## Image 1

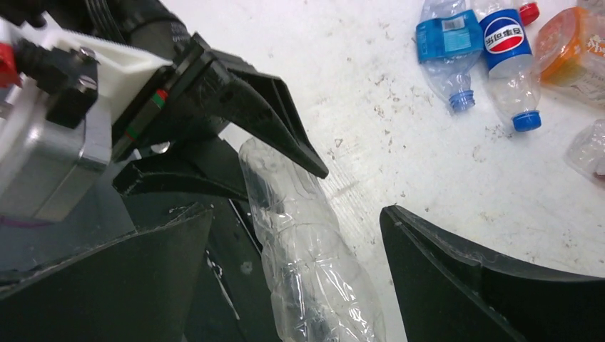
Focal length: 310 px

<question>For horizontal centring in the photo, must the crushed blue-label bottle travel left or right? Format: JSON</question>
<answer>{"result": "left"}</answer>
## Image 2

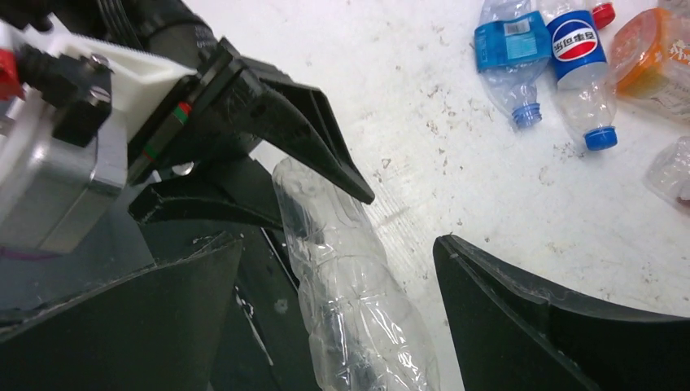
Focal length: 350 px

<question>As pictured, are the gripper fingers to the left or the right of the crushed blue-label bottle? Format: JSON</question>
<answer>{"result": "left"}</answer>
